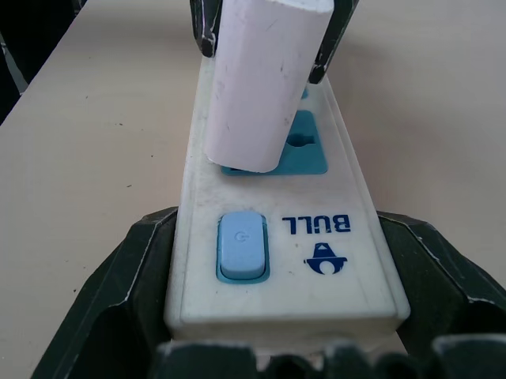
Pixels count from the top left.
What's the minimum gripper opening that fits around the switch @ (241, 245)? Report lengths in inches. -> approximately 0.5 in
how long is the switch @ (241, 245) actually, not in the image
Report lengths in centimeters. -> approximately 1.8 cm
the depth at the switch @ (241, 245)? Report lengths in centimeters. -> approximately 7.7 cm
